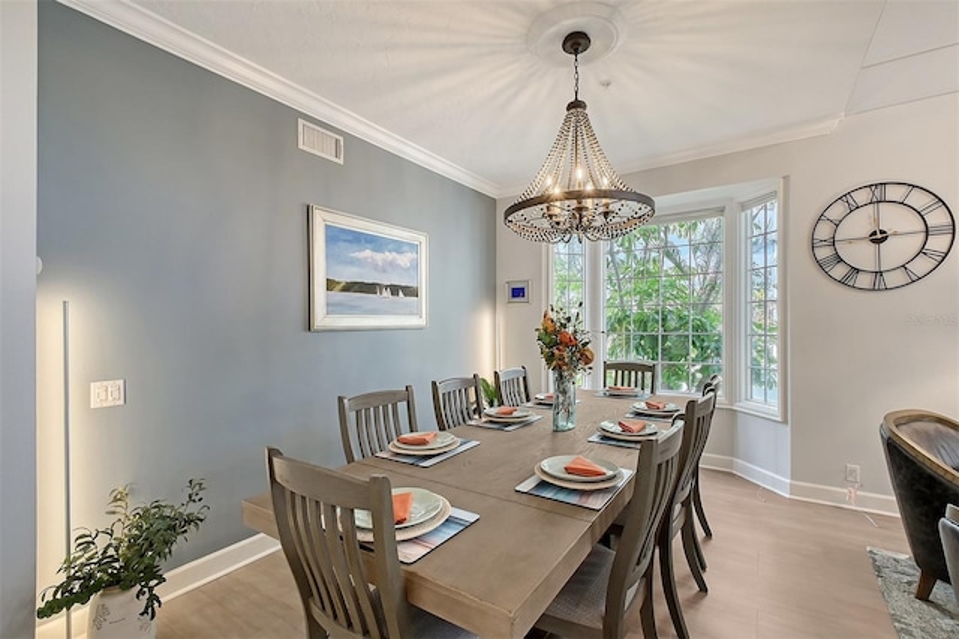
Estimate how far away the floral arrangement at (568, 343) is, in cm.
211.1
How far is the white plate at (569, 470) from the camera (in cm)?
156.4
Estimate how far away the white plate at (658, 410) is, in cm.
248.8
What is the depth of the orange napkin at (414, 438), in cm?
191.2
